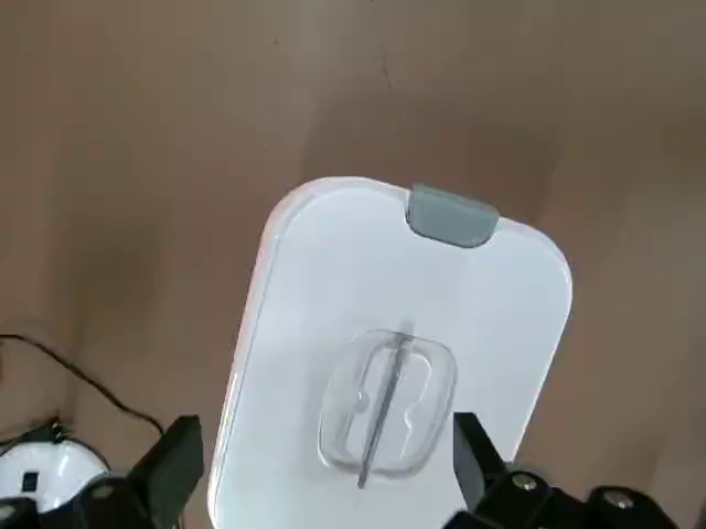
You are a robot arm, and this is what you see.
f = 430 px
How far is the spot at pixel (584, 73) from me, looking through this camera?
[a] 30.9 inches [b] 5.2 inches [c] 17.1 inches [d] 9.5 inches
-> [c] 17.1 inches
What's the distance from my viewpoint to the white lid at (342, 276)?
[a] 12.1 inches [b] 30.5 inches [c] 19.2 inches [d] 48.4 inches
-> [a] 12.1 inches
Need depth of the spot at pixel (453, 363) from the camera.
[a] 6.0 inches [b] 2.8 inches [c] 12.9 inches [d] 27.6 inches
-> [c] 12.9 inches
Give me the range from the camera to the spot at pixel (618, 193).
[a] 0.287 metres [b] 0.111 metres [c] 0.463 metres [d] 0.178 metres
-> [c] 0.463 metres
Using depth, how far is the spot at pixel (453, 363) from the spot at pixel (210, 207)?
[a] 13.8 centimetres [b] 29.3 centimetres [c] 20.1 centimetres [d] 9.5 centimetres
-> [b] 29.3 centimetres
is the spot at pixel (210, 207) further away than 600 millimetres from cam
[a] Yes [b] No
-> [b] No
